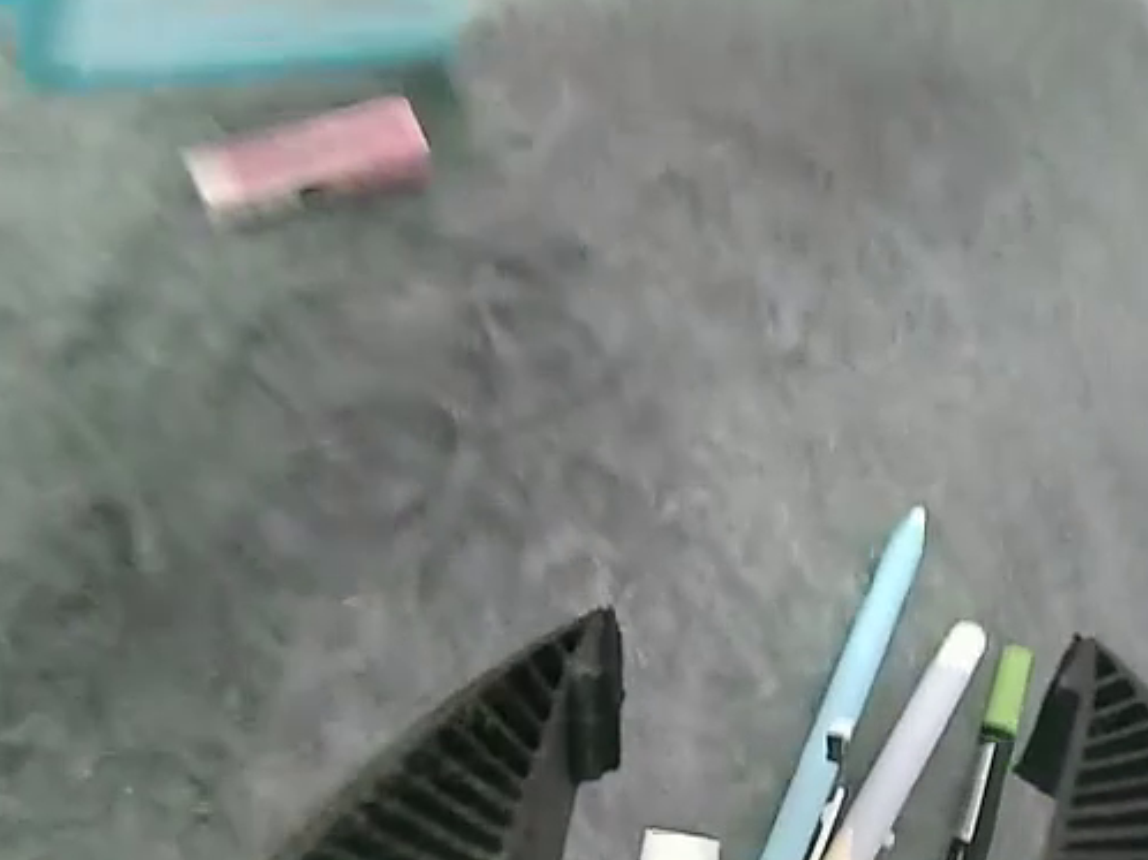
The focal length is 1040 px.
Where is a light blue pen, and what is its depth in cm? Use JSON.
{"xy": [842, 738], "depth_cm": 29.1}
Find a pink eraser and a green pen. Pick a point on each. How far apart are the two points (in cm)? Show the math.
Pink eraser: pixel (312, 157), depth ≈ 28.4 cm
Green pen: pixel (967, 845), depth ≈ 29.6 cm
Gap in the image plane ≈ 26.3 cm
Depth gap = 29.6 − 28.4 = 1.2 cm
Distance = √(gap in the image plane² + depth gap²) = √(26.3² + 1.2²) = 26.3 cm
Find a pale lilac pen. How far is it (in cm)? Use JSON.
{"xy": [895, 796], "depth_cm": 29.0}
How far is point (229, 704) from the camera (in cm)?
25.2
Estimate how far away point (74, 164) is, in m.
0.27
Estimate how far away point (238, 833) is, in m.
0.24
